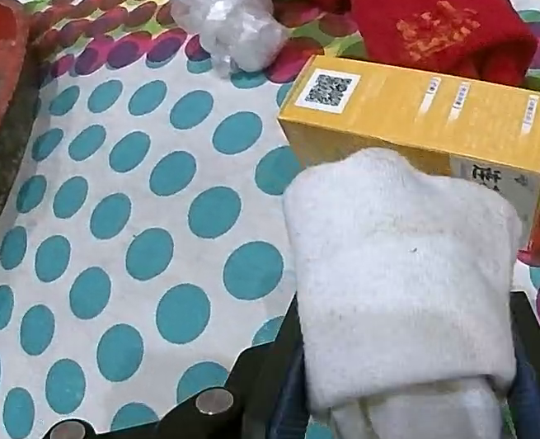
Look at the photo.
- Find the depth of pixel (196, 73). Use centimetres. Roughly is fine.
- Approximately 27cm.
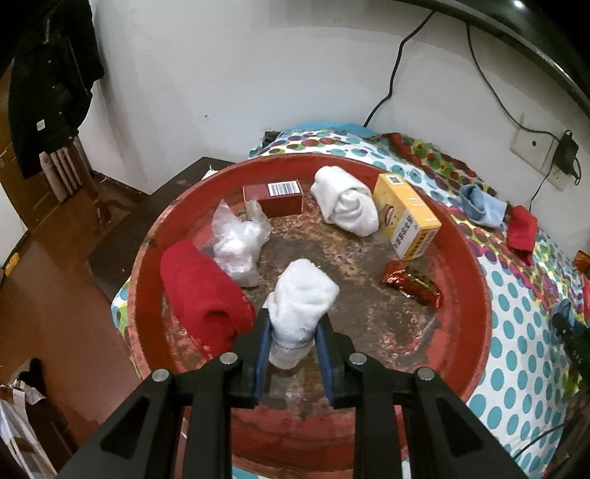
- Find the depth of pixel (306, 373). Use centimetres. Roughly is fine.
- Approximately 15cm.
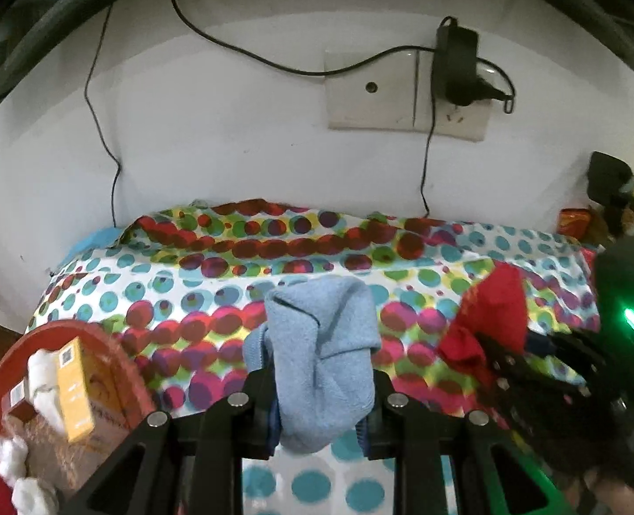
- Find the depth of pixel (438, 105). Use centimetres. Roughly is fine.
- Approximately 21cm.
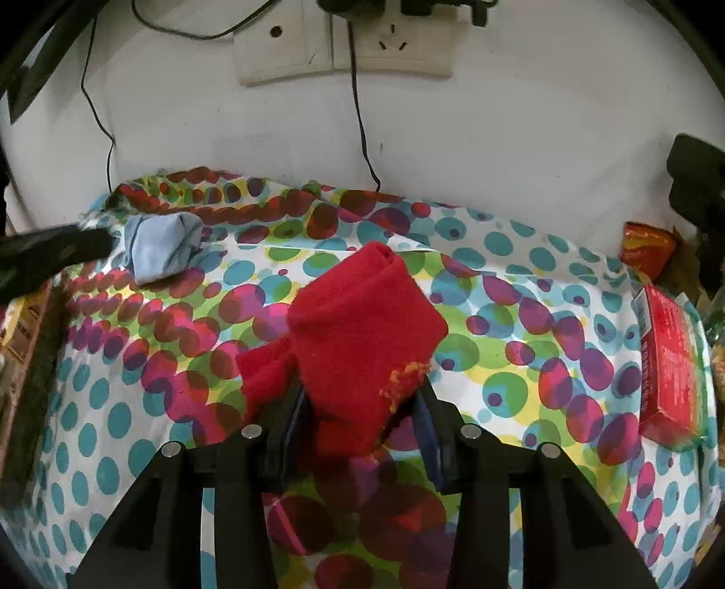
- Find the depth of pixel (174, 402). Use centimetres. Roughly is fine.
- Approximately 12cm.
